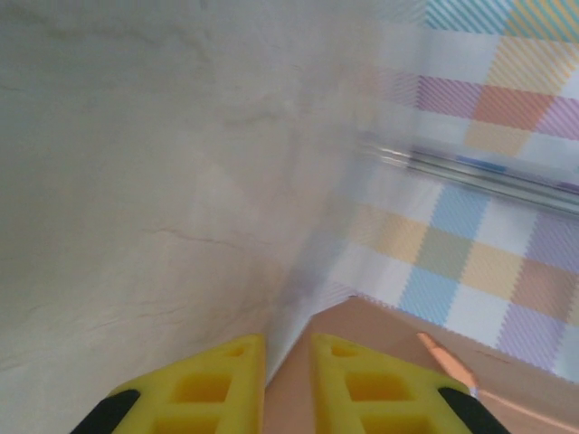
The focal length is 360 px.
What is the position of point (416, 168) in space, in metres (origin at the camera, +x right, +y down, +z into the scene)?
(0.274, -0.103, 0.735)

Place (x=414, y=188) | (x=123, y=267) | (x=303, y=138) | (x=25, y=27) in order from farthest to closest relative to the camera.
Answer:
(x=414, y=188)
(x=303, y=138)
(x=123, y=267)
(x=25, y=27)

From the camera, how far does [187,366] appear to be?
0.07m

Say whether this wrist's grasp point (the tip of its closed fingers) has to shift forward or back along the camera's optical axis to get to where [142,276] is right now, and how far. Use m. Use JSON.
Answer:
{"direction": "forward", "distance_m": 0.026}

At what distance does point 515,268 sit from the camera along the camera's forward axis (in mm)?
651

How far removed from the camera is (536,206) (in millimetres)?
667

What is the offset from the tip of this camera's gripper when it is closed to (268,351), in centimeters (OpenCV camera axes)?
(-1.3, 6.9, 18.5)

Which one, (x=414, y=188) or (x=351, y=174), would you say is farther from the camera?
(x=414, y=188)

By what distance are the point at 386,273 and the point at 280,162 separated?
1.908 ft

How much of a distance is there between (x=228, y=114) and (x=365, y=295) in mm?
635

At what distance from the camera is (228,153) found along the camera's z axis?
5.48 inches

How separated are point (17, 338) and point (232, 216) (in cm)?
8.9

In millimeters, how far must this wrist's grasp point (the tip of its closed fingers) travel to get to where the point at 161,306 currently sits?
63

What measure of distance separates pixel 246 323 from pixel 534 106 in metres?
0.50

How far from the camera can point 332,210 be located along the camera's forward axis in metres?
0.31

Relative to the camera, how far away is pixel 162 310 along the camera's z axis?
135 mm

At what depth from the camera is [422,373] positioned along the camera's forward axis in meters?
0.07

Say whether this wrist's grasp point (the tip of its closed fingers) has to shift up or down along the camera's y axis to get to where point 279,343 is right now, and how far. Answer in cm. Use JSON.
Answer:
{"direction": "down", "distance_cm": 7.0}

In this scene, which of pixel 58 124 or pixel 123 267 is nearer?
pixel 58 124

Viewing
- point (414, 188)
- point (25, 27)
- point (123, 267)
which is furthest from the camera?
point (414, 188)

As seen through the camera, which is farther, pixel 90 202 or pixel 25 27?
pixel 90 202

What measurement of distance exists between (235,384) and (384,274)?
0.68 m

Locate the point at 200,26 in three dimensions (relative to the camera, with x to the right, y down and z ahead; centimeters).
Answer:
(-2.5, -5.7, 10.4)

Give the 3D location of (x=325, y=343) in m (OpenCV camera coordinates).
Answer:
(0.009, 0.029, 0.082)

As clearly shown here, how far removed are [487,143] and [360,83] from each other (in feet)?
1.49

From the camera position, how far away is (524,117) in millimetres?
509

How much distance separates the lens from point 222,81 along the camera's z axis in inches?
4.78
